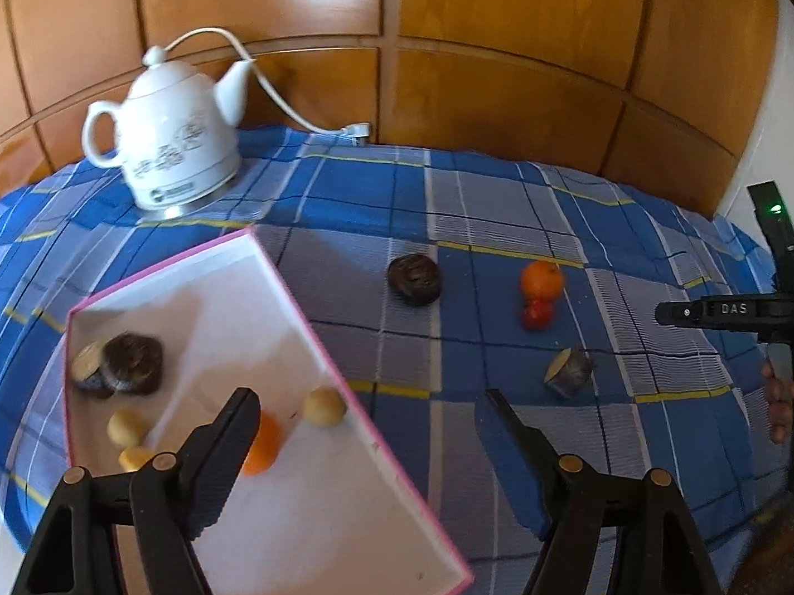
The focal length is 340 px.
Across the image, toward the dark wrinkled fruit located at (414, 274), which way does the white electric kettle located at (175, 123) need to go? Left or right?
right

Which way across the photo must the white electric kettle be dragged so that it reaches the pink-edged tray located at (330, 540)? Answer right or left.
right

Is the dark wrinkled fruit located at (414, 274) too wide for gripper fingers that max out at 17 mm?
yes

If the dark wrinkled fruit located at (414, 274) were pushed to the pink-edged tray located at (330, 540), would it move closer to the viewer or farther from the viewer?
closer

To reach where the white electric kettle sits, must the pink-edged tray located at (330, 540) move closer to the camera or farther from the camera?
farther

